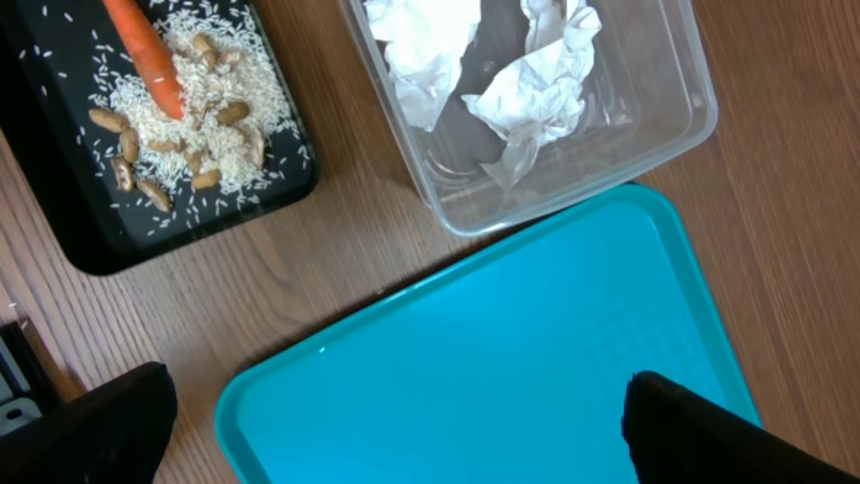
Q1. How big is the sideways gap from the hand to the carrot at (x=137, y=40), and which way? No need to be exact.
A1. 18cm to the left

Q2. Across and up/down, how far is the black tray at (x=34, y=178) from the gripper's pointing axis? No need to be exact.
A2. 25cm to the left; 4cm down

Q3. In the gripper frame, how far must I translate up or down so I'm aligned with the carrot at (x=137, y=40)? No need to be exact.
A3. 4cm up

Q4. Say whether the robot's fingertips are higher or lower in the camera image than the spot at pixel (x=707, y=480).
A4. higher

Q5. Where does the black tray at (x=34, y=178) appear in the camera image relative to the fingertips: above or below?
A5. above

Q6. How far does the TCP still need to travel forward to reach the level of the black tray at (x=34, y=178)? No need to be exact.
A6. 23cm

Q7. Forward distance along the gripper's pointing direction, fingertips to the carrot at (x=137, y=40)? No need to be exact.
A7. 27cm

